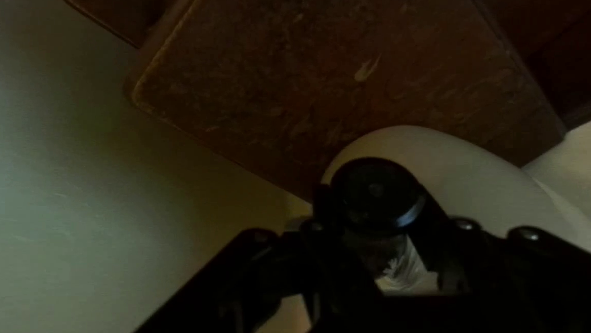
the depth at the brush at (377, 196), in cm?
14.3 centimetres
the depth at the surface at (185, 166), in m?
0.503 metres
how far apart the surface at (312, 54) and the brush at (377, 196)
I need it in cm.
17.6 centimetres
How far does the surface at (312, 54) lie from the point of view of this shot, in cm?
28.8 centimetres
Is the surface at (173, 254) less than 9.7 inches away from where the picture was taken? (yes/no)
No
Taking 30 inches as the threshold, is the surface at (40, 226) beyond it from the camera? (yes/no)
No
